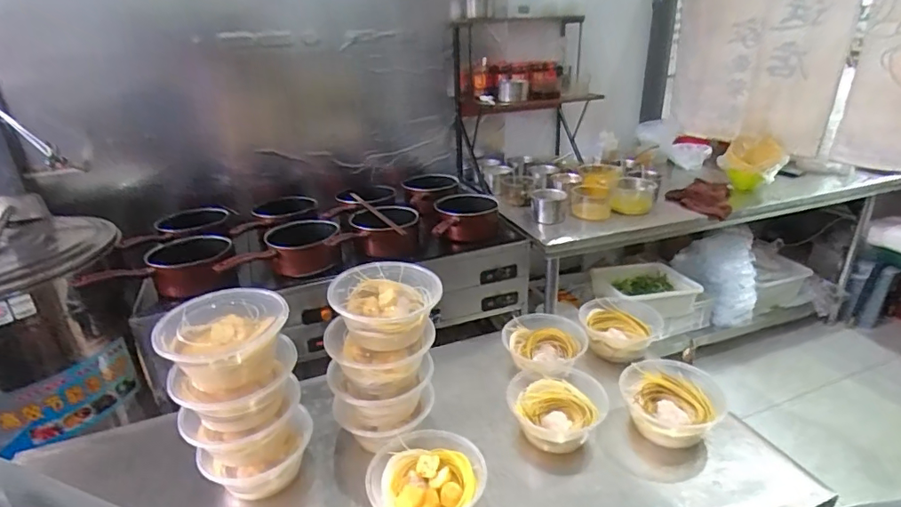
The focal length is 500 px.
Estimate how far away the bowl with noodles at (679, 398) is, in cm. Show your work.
Opposite edges: (625, 403), (726, 403)
True size: about 18.0 cm
Size in the image = 726 - 625 = 101 px
Distance from the camera = focal length * true size / size in the image = 500 * 18.0 / 101 = 89.1 cm
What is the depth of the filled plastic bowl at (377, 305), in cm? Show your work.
Opposite edges: (326, 296), (442, 296)
True size: about 18.1 cm
Size in the image = 442 - 326 = 116 px
Distance from the camera = focal length * true size / size in the image = 500 * 18.1 / 116 = 78.0 cm
